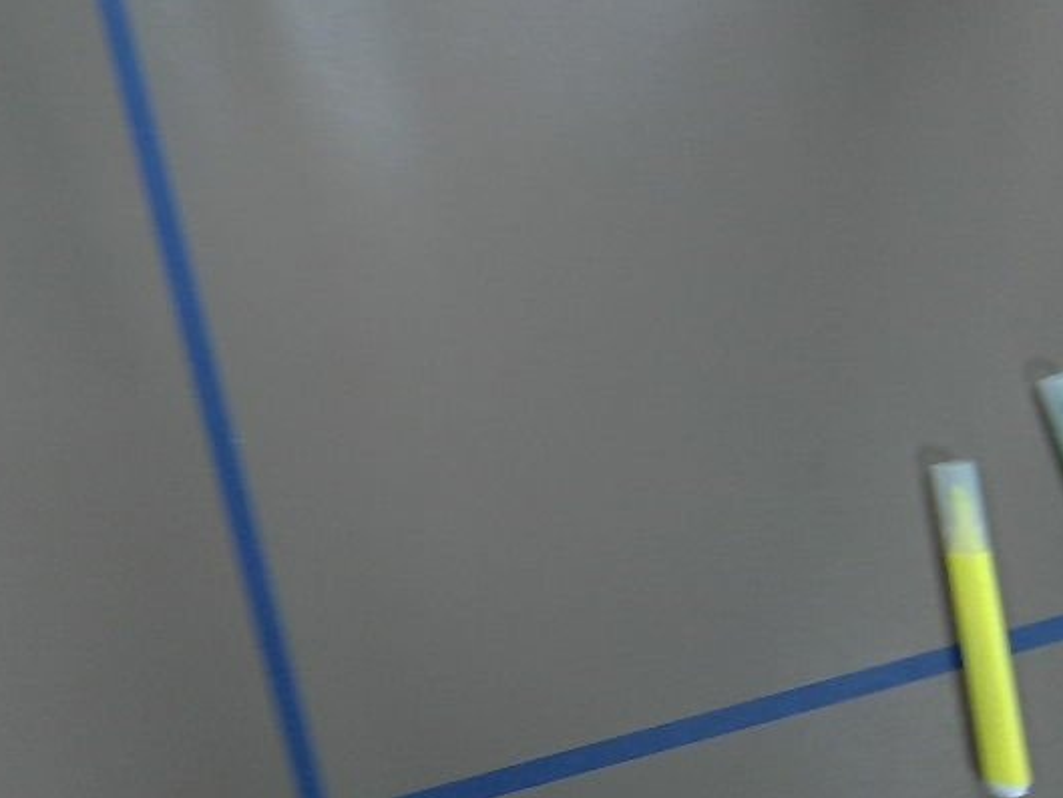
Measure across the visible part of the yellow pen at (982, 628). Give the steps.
Real span ~ 1.8 cm
Endpoints: (958, 633), (1005, 625)
Span in the image = sqrt((1005 - 958)**2 + (633 - 625)**2) = 48 px
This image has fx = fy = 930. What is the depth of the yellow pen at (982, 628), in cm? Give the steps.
Distance = focal length * real span / span in the image = 930 * 1.8 / 48 = 34.9 cm
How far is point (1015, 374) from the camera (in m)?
0.368
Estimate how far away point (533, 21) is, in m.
0.350
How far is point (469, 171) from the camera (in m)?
0.347
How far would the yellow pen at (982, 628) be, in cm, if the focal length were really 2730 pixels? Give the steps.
Distance = focal length * real span / span in the image = 2730 * 1.8 / 48 = 102.4 cm
